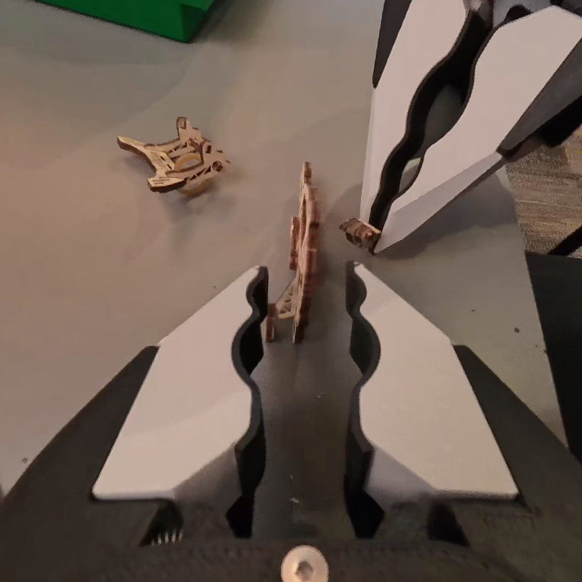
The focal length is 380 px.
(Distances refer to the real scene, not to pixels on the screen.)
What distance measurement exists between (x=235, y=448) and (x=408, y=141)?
0.452 ft

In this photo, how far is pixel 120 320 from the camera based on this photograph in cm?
17.5

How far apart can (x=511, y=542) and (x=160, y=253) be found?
17.8 cm

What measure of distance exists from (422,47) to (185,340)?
13.8 centimetres

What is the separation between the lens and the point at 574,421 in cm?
17.3

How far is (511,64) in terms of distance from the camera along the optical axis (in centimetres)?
12.7

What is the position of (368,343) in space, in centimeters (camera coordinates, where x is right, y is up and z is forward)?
(2.0, -1.4, 9.7)

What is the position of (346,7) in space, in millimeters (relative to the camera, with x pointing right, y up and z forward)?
(43, 213, 299)

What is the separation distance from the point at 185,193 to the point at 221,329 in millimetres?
129

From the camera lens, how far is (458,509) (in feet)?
0.187

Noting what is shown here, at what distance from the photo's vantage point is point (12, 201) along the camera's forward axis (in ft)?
0.655

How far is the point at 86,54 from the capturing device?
253mm

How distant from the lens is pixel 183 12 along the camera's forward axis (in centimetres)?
24.6

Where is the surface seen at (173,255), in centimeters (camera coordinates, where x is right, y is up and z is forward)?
(-5.8, 1.6, 19.2)

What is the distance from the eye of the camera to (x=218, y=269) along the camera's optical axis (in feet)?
0.625

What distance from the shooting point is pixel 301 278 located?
0.495 feet
